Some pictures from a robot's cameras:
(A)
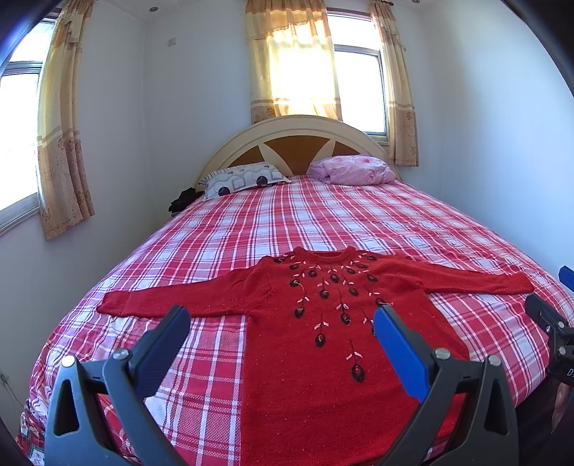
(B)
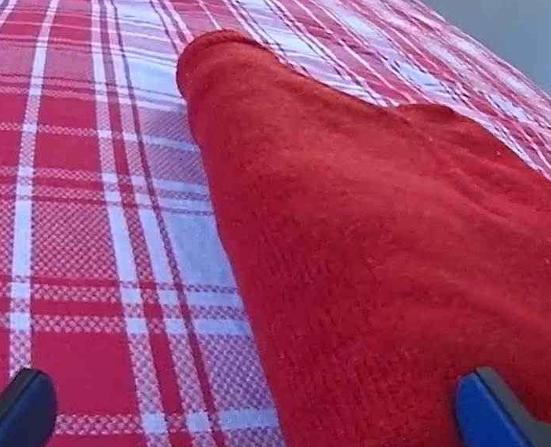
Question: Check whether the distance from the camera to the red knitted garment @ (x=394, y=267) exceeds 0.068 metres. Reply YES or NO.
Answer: YES.

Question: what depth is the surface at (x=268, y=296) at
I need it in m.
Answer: Roughly 0.15 metres.

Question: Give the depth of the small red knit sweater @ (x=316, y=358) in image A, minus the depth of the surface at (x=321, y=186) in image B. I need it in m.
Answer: 0.13 metres.

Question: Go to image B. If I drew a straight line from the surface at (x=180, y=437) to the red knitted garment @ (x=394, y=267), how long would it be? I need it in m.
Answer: Roughly 0.08 metres.

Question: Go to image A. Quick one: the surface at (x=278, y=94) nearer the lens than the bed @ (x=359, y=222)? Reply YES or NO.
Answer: NO.

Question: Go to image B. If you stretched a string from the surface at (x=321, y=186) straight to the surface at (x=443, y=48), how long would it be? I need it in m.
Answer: Roughly 0.71 metres.

